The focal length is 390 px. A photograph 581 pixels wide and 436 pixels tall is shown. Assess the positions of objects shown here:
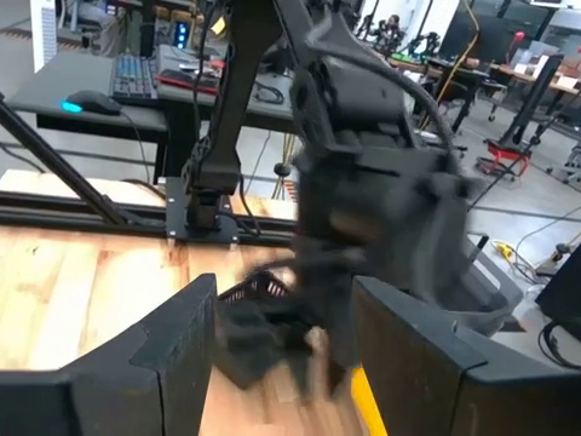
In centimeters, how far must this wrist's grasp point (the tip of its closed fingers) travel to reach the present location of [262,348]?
23.3

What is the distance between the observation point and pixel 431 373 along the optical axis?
2.71 inches

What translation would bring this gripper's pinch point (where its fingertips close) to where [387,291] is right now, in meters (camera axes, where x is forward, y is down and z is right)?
(-0.016, -0.002, 0.023)

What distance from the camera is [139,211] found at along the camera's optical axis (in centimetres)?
66.2

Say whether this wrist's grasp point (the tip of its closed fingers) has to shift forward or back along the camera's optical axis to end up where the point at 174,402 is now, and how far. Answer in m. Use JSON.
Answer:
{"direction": "back", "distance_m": 0.045}

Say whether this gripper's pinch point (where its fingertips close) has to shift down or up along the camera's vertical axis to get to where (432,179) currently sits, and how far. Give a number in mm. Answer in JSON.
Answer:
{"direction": "up", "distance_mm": 42}

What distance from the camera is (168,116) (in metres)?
0.917

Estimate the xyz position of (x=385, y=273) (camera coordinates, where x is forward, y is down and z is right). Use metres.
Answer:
(0.241, 0.033, 0.056)

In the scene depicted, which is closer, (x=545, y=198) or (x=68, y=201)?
(x=68, y=201)

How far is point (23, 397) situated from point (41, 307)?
52.6 centimetres

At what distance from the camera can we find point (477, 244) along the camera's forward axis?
590 mm

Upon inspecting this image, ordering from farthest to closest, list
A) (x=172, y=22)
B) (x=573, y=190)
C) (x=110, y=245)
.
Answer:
1. (x=573, y=190)
2. (x=172, y=22)
3. (x=110, y=245)

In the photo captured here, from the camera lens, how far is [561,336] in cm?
214.1

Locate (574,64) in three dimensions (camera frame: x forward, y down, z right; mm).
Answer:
(5226, -1904, 3508)

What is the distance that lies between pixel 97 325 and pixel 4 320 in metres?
0.106

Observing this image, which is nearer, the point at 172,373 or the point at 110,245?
the point at 172,373

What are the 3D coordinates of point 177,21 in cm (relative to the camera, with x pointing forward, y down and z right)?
(336.7, -173.9, -100.4)

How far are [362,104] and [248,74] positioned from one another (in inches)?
9.95

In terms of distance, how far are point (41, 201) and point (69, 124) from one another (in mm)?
308

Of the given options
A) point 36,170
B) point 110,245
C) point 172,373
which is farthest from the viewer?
point 36,170

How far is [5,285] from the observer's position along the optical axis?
47.1 cm

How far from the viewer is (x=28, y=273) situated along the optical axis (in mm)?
499

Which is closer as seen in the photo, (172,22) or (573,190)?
(172,22)

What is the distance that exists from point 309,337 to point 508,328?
2157mm

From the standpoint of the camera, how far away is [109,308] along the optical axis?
1.617 feet

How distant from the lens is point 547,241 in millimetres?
3220

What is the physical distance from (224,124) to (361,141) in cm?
30.4
